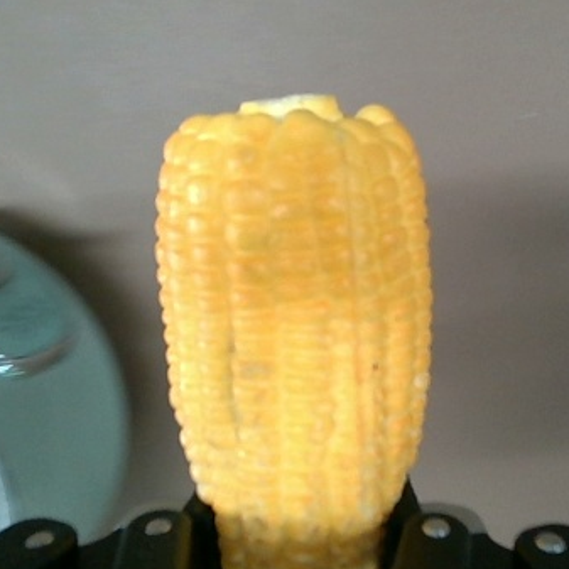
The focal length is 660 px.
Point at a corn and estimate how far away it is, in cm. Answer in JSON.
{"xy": [294, 269], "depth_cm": 10.4}
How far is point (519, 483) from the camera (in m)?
0.408
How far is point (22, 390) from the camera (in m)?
0.298
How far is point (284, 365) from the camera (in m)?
0.108
